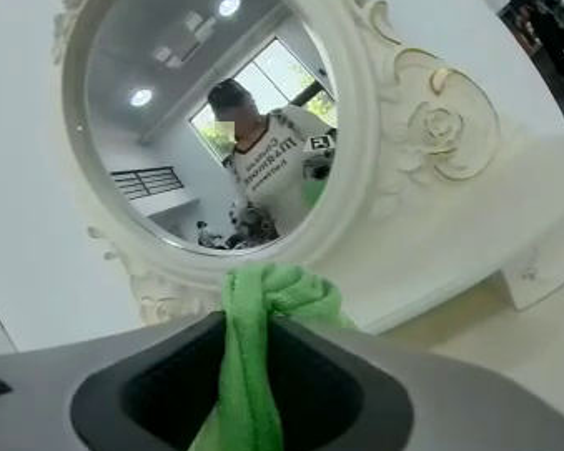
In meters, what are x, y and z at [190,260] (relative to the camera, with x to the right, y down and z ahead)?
(-0.145, 0.059, 0.387)

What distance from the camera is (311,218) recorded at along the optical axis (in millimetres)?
325

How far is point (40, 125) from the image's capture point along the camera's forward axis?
39.5 centimetres

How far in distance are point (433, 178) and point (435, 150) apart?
39 millimetres

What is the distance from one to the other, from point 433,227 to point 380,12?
28.1cm

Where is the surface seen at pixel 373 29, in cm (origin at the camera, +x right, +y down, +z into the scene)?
(12.1, -23.6, 24.8)

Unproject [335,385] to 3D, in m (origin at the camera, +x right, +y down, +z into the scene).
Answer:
(0.017, 0.048, 0.071)

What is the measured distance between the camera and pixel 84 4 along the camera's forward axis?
10.82 inches

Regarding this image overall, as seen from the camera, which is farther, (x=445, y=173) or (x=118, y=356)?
(x=445, y=173)

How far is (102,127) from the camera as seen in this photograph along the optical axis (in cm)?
39.6

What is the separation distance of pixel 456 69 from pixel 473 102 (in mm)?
46

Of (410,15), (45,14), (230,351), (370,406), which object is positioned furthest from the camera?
(45,14)

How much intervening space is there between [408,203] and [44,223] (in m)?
0.773

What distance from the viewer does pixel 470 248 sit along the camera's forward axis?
0.286 meters

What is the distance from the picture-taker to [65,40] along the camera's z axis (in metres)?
0.300

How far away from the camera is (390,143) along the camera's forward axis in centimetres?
29.2

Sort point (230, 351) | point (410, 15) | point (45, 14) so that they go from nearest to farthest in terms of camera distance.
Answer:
point (230, 351)
point (410, 15)
point (45, 14)

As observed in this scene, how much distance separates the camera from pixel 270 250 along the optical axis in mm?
357

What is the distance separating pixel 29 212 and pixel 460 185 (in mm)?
916

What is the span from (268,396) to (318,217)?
23.9cm

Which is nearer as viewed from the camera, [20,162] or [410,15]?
[410,15]

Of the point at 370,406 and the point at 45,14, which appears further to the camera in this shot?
the point at 45,14

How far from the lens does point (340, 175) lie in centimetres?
30.0
